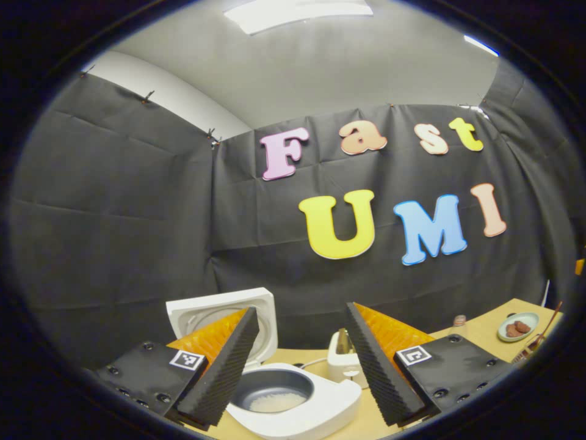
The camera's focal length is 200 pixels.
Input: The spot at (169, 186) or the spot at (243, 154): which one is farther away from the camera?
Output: The spot at (243, 154).
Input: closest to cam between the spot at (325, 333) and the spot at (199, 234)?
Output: The spot at (325, 333).
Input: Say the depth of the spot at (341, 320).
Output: About 76.3cm.
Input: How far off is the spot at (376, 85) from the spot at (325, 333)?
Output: About 286.8cm.
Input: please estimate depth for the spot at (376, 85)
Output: About 171.9cm.
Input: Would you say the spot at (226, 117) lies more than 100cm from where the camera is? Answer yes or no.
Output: Yes.
